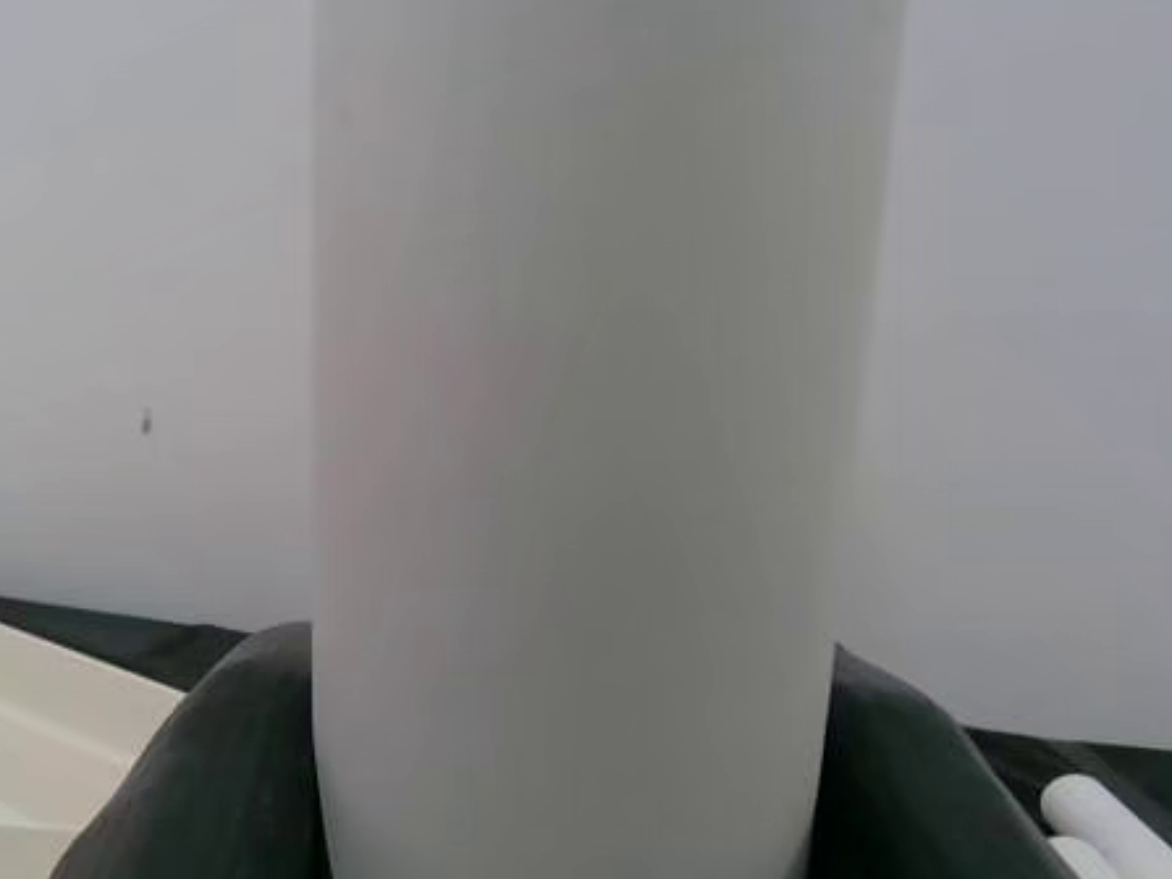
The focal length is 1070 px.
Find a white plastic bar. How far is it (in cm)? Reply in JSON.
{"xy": [599, 169], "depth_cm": 5.6}
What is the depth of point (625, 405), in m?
0.06
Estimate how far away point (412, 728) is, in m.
0.06
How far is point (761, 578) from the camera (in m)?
0.06
